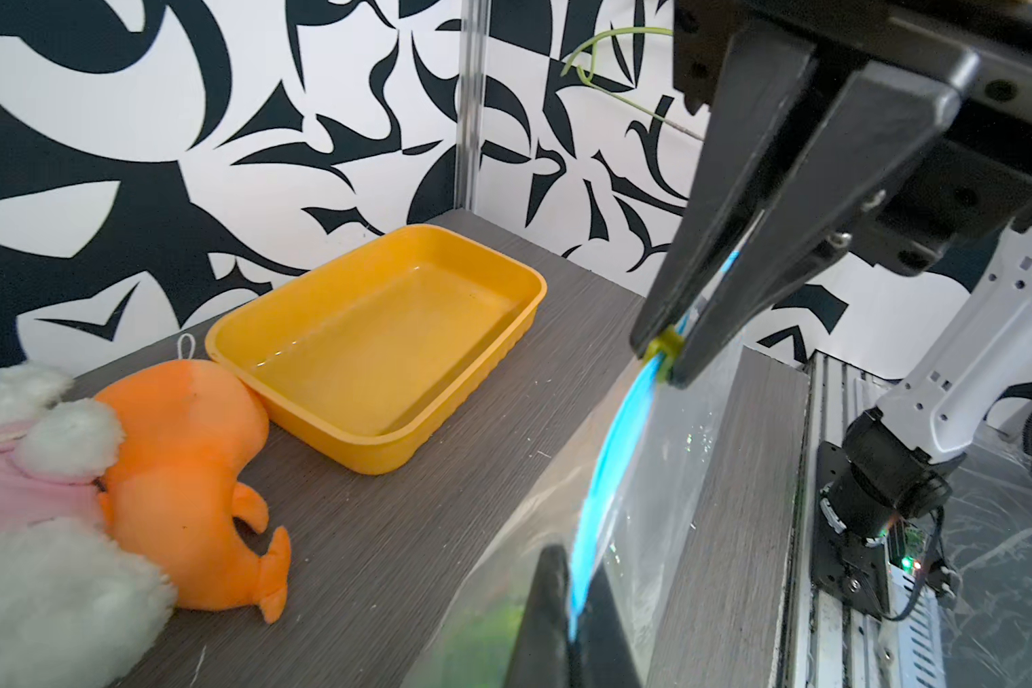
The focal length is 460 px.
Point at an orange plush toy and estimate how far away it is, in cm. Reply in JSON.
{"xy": [193, 420], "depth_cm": 35.7}
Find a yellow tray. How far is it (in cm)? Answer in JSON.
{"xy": [365, 349], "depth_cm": 56.7}
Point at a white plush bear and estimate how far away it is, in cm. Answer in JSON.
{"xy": [30, 609], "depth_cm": 23.2}
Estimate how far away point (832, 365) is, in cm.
74.4
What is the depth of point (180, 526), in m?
0.324
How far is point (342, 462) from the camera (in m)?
0.427
